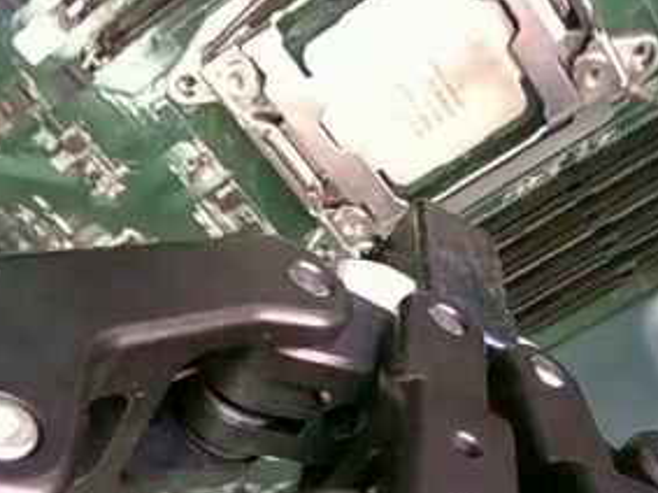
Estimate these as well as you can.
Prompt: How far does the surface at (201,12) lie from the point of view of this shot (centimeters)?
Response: I'd say 21.7 cm.

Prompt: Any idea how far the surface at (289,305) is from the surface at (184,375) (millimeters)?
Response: Somewhere around 16 mm.

